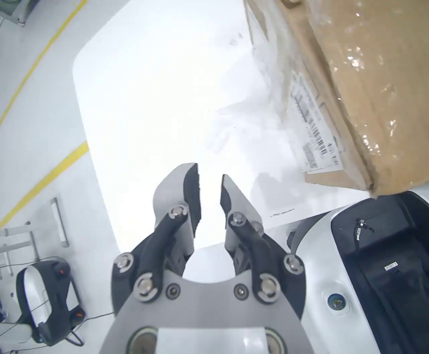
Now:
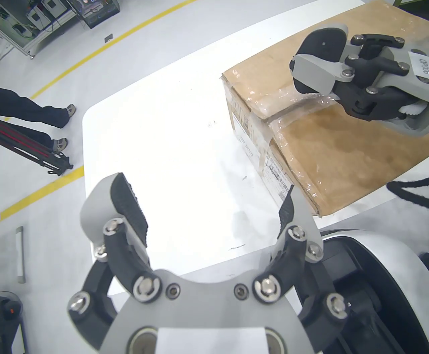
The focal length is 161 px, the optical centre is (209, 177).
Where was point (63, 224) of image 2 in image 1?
[91, 192]
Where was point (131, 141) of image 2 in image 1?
[130, 85]
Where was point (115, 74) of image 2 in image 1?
[108, 20]
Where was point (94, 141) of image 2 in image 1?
[88, 94]
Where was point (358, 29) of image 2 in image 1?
out of view
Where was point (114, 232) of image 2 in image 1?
on the gripper
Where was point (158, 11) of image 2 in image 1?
out of view
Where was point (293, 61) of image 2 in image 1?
out of view
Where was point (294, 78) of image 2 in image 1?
out of view
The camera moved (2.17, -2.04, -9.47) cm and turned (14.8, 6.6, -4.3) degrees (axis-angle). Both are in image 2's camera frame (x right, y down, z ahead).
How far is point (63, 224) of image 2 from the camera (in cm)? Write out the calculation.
Match in image 1: (91, 192)
Lens distortion: too large to triangulate
Estimated depth ≈ 119.2 cm
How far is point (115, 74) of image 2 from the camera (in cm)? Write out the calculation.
Match in image 1: (108, 20)
Lens distortion: too large to triangulate
Estimated depth ≈ 146.9 cm
